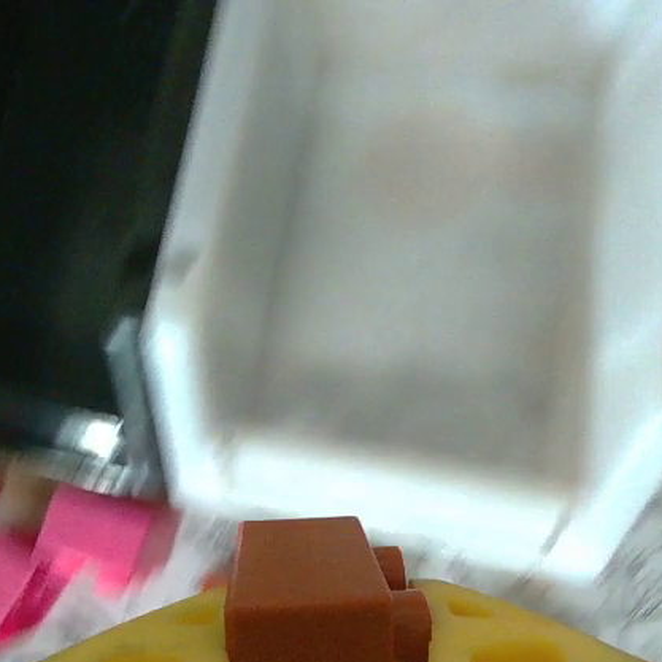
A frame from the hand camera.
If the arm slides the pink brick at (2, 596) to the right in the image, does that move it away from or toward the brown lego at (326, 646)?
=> toward
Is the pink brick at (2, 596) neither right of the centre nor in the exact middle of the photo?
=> yes
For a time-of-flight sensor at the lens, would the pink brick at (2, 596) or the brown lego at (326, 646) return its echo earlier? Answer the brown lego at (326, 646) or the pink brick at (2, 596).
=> the brown lego
